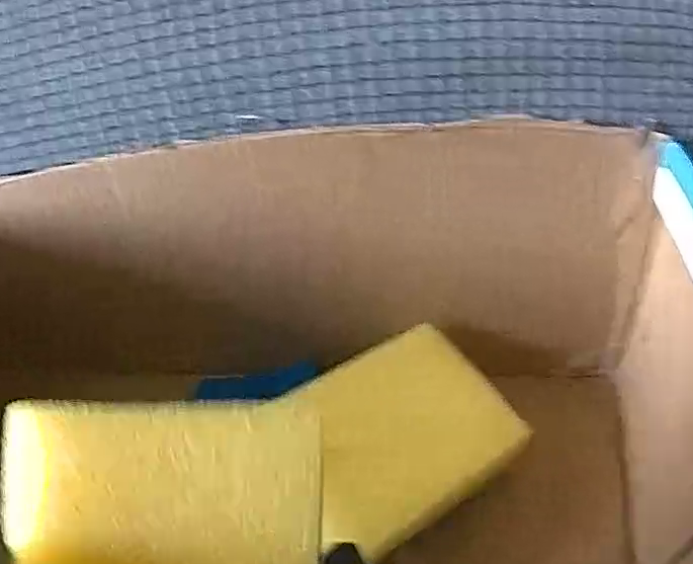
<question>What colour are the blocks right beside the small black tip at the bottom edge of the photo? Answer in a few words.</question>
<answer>They are yellow</answer>
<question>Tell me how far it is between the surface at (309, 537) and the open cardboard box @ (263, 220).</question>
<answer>about 133mm</answer>
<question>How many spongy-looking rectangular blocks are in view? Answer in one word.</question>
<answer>Two</answer>
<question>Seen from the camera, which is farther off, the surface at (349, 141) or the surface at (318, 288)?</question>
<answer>the surface at (318, 288)</answer>
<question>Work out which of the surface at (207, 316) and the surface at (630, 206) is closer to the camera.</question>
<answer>the surface at (630, 206)</answer>
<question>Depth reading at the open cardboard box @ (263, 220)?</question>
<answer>about 221mm</answer>
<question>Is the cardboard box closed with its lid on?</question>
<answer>No, the cardboard box is open.</answer>
